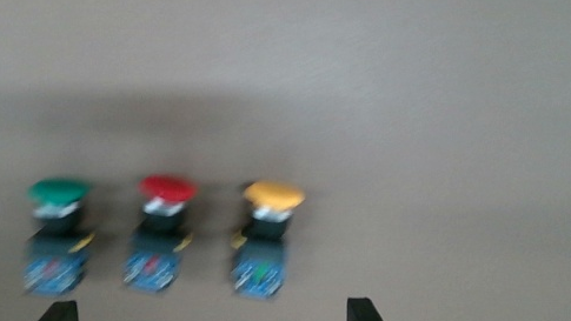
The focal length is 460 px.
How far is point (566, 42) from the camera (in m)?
0.336
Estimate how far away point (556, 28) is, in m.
0.335
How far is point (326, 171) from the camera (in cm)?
34.7
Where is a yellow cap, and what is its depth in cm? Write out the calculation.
Pixel: (276, 195)
Endpoints: (245, 191), (301, 200)
Apparent span = √((301 - 245)² + (200 - 191)²) = 57 px
Physical span ≈ 4.0 cm
Depth = focal length × physical span / apparent span = 460 × 4.0 / 57 = 32.3 cm
